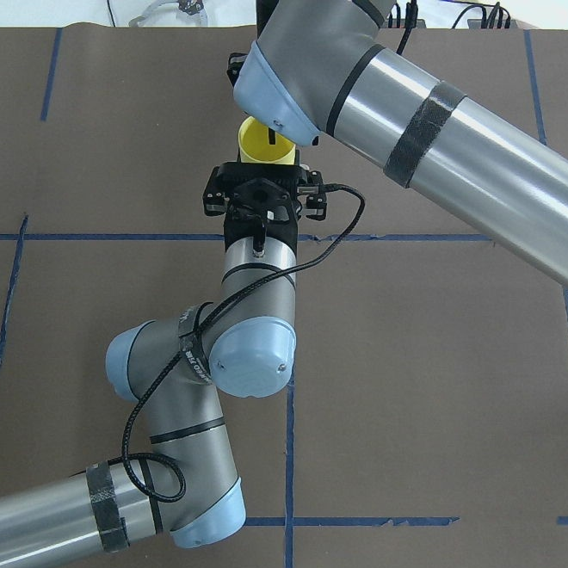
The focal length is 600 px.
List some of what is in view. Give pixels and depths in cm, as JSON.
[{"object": "yellow plastic cup", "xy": [256, 147], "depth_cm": 73.9}]
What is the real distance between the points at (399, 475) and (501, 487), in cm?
13.0
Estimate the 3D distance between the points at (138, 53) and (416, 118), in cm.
76.5
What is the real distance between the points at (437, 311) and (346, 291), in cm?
13.3
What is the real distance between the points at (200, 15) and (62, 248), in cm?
58.2
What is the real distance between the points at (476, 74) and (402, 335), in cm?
48.8
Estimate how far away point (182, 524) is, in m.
0.57
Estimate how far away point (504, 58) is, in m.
1.02
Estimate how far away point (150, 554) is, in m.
0.74
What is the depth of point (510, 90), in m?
0.99
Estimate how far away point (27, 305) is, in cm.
85.6
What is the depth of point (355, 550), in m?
0.74
